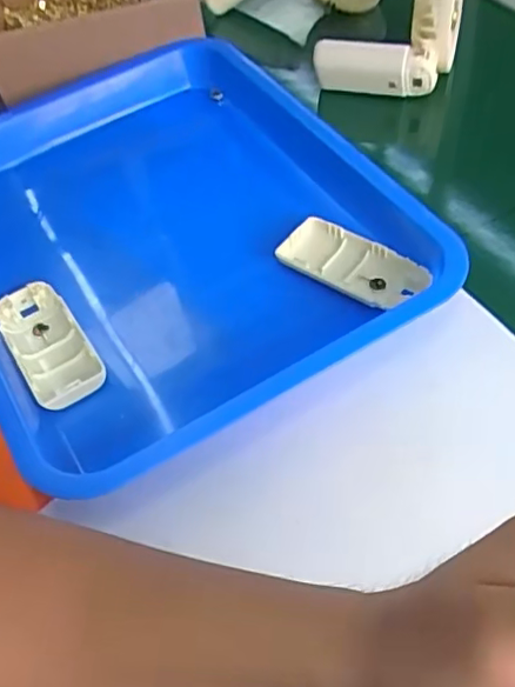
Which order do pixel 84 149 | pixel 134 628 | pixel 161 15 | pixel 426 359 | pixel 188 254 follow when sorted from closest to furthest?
pixel 134 628 < pixel 426 359 < pixel 161 15 < pixel 84 149 < pixel 188 254

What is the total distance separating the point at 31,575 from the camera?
288 mm

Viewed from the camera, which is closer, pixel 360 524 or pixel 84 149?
pixel 360 524

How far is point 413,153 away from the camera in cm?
65.5

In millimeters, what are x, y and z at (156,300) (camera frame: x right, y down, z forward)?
(-130, -54, 888)

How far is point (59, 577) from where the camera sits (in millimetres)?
285

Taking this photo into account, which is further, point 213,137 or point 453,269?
point 213,137

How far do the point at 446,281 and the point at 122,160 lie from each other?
44.0 cm

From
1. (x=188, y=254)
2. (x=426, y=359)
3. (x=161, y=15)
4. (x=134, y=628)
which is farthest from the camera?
(x=188, y=254)

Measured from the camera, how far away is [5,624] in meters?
0.283

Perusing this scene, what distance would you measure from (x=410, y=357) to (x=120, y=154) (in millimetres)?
446

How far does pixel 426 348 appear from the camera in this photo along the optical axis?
0.405 meters

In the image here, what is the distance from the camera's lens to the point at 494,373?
0.410m

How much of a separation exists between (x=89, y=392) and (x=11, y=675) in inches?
7.47

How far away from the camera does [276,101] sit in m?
0.552

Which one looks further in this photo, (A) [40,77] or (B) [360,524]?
(A) [40,77]

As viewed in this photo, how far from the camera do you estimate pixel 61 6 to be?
2.459 ft

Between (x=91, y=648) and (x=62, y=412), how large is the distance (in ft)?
0.619

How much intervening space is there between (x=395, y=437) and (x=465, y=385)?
53mm

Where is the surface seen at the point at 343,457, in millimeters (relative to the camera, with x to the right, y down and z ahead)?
(55, 72, 417)

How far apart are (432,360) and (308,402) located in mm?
80

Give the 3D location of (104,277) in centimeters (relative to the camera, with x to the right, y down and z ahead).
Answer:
(-19.8, -8.5, 89.4)

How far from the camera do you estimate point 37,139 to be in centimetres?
60.8
